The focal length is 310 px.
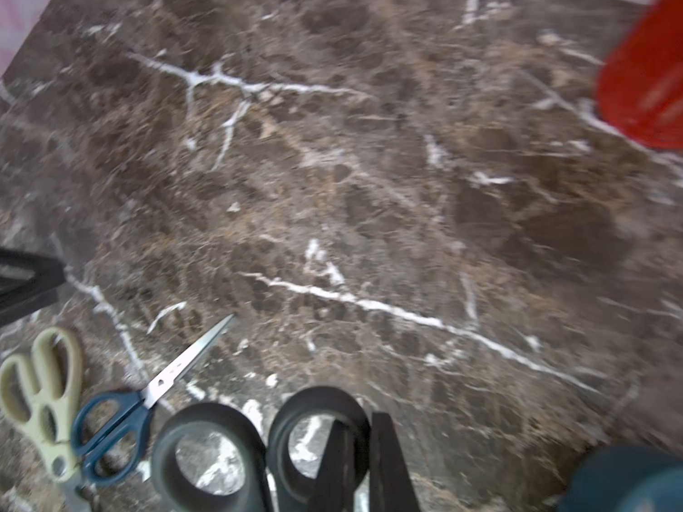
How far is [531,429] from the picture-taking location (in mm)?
201

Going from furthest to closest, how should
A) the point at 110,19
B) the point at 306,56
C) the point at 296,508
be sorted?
the point at 110,19
the point at 306,56
the point at 296,508

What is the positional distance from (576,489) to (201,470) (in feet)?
0.863

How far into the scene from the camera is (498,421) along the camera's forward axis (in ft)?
0.678

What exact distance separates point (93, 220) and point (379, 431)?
0.359 metres

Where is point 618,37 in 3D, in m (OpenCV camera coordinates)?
(0.222, -0.162, 0.239)

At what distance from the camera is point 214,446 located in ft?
0.810

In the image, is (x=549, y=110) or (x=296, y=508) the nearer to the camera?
(x=296, y=508)

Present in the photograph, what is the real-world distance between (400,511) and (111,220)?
14.07 inches

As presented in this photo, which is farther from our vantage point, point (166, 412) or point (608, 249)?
point (166, 412)

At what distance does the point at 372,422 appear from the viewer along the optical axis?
0.290ft

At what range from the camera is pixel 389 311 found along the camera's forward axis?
0.237 meters

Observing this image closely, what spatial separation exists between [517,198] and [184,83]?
13.32 inches

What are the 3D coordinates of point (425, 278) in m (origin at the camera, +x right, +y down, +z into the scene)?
(0.065, 0.016, 0.236)

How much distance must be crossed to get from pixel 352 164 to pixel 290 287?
0.112m

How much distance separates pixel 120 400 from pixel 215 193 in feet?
0.609

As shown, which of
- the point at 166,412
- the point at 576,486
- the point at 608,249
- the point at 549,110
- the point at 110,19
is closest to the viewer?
the point at 576,486

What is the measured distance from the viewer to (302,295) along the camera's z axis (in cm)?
25.5

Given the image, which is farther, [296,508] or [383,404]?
[383,404]

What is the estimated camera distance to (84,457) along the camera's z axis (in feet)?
0.869

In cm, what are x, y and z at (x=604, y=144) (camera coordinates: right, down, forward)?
(20.0, -7.9, 22.6)

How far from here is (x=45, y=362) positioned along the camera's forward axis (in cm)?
28.5

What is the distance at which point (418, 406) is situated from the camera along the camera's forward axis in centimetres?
22.0
